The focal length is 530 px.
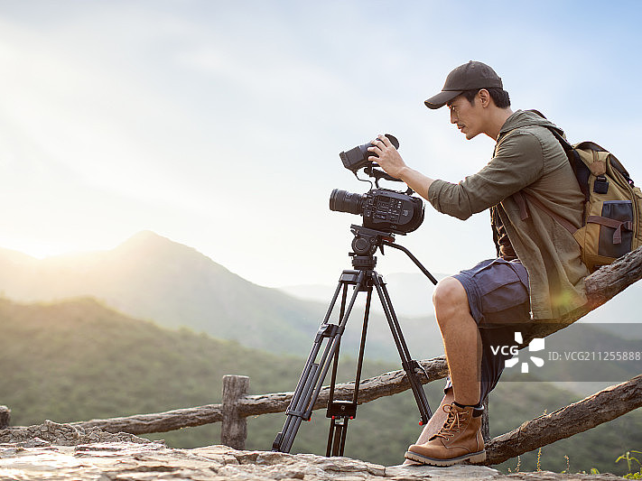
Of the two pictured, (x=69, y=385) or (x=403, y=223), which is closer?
(x=403, y=223)

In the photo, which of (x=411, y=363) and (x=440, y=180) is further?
(x=411, y=363)

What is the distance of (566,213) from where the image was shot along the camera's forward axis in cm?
226

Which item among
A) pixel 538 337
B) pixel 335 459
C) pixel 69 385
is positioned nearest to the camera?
pixel 335 459

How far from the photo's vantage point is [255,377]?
515 inches

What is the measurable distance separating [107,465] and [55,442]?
2.18 meters

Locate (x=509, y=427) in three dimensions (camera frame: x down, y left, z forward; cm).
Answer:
(328, -331, 931)

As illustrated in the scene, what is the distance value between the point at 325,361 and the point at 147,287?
10.1 meters

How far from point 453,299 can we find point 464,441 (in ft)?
1.98

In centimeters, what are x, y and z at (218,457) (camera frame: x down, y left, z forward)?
(88, 41, 213)

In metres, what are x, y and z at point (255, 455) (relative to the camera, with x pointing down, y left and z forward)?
(0.90, 0.27, 2.21)

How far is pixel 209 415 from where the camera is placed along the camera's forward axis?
15.0 ft

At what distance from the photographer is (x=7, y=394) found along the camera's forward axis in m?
10.9

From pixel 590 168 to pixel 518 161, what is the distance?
1.17ft

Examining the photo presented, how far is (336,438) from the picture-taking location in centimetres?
279

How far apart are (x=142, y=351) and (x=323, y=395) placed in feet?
31.3

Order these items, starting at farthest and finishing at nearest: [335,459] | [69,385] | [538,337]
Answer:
[69,385] → [538,337] → [335,459]

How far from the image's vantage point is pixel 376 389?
3.89m

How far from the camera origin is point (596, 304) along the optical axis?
8.30 feet

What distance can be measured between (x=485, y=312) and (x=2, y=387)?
11.7m

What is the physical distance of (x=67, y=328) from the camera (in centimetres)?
1183

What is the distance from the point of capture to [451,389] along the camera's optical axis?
92.6 inches

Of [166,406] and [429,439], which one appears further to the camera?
[166,406]
